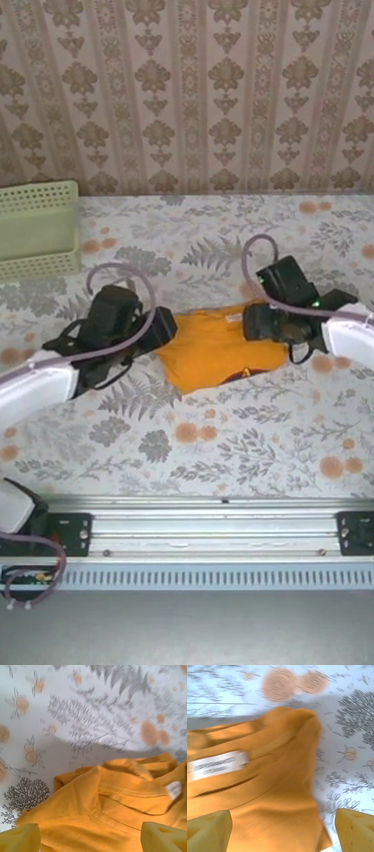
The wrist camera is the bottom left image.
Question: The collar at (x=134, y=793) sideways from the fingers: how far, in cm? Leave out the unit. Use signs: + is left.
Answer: -4.5

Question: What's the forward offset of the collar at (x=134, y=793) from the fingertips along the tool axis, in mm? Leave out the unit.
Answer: 72

